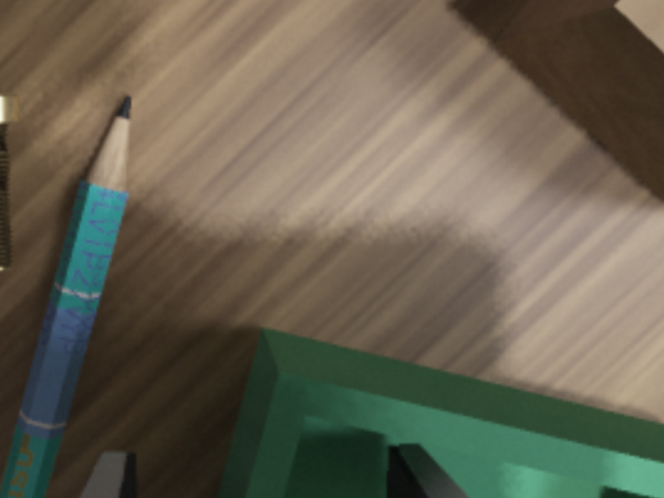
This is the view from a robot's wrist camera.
### Range to the spot at (553, 256)? Roughly is fine. Tell me briefly.
Close to 159mm.

### In this picture, how far from the camera is the pencil seen at (55, 362)? Roughly is fine. Tell me briefly.
Roughly 140mm.

### Report the depth value at the spot at (182, 291). Roughly is fine. Tell me briefly.
Roughly 150mm.

### Quick one: depth of the spot at (13, 112)? Roughly is fine. Tell me briefly.
Depth: 136mm.

### What is the Euclidean distance between the pencil seen at (55, 362) and the spot at (553, 256)? Roughly is fine. Tell me briefly.
84mm or so.

### Report the depth value at the spot at (229, 390). Roughly is fine. Answer in a sentence.
I'd estimate 153mm.

### How far is it from the spot at (23, 83) over to the spot at (13, 112)? Roughly is fine. Tell me briefly.
Straight line: 8mm.

